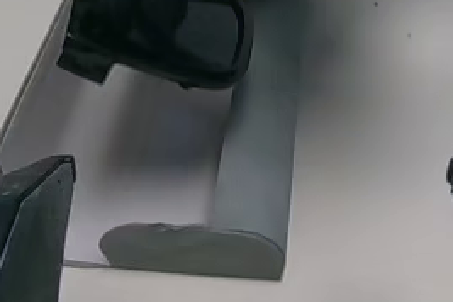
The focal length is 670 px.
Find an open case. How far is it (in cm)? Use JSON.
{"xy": [184, 121], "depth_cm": 25.1}
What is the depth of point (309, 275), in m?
0.205
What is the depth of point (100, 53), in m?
0.183
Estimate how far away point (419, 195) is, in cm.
22.0
